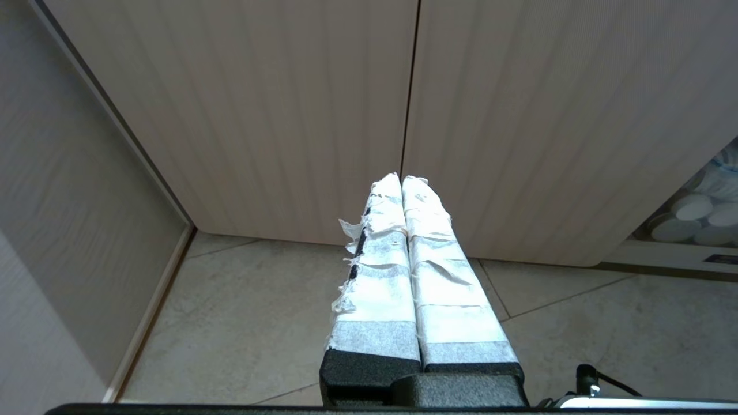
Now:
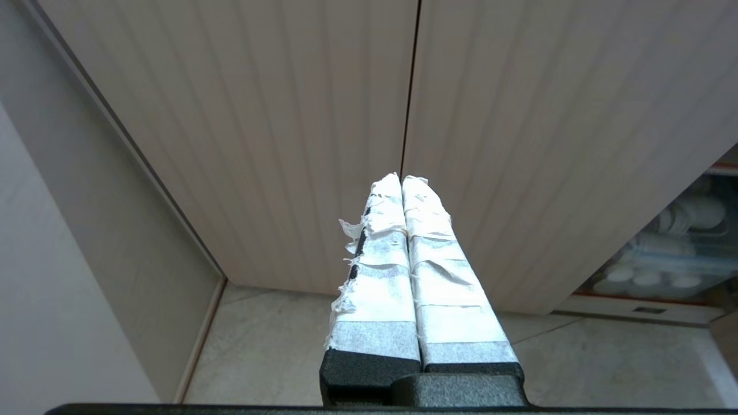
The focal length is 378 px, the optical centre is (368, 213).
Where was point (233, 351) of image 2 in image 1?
[199, 313]
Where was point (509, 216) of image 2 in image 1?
[573, 91]
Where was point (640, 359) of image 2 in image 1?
[712, 323]
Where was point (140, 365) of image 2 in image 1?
[58, 318]
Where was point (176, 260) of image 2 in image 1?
[116, 185]
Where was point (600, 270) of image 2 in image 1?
[661, 210]
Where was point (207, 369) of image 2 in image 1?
[165, 335]
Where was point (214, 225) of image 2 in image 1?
[161, 130]
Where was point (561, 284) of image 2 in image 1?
[622, 216]
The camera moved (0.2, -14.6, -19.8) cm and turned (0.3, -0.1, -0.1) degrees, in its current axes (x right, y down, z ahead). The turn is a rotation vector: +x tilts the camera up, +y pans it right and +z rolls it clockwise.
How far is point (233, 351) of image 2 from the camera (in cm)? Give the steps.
In image 1: (199, 313)
Lens distortion: small
Without the rotation = (199, 313) rotated by (-0.3, 0.1, 0.1) degrees = (199, 315)
Shift in y = 315 - 351 = -36 px
Pixels from centre = 315 - 213 = 102 px
Depth = (focal length * move down - pixels from centre * move ahead) / shift = (378 * (-14.6) - 102 * (-19.8)) / (-36) = (-5518.8 - (-2019.6)) / (-36) = -3499.2 / (-36) = 97.2 cm
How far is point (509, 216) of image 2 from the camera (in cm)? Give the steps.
In image 1: (573, 91)
Lens distortion: small
Without the rotation = (573, 91) rotated by (-0.3, 0.1, 0.1) degrees = (574, 93)
Shift in y = 93 - 216 = -123 px
Pixels from centre = 93 - 213 = -120 px
Depth = (focal length * move down - pixels from centre * move ahead) / shift = (378 * (-14.6) - (-120) * (-19.8)) / (-123) = (-5518.8 - 2376) / (-123) = -7894.8 / (-123) = 64.2 cm
